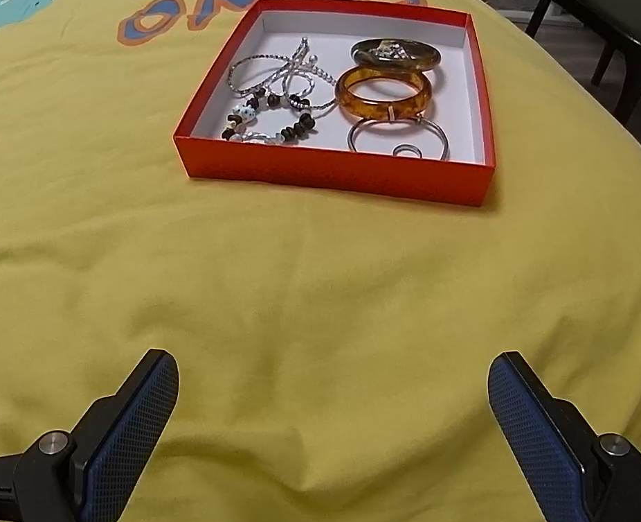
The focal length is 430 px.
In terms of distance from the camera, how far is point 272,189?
0.265 metres

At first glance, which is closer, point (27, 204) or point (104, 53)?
point (27, 204)

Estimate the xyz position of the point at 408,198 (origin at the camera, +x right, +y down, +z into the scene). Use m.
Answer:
(0.054, -0.038, 0.258)

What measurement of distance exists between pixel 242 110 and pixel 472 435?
0.268 meters

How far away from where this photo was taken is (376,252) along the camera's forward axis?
0.237 m

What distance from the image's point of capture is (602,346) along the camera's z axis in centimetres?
21.4

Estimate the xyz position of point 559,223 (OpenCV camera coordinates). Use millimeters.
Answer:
(155, -23, 247)

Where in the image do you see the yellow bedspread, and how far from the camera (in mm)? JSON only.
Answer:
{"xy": [115, 265], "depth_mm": 236}

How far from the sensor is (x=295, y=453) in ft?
0.603

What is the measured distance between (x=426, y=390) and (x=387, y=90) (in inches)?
9.33

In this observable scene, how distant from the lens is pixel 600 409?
0.681 feet

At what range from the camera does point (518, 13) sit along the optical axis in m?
1.491

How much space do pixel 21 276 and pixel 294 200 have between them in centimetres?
19.0

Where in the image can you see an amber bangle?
(382, 95)

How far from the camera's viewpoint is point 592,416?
20.6 centimetres

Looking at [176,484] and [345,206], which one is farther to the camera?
[345,206]

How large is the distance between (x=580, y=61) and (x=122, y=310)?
68.82 inches

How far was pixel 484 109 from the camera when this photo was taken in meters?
0.265

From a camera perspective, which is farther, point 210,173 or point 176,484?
point 210,173

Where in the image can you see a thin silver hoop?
(396, 140)
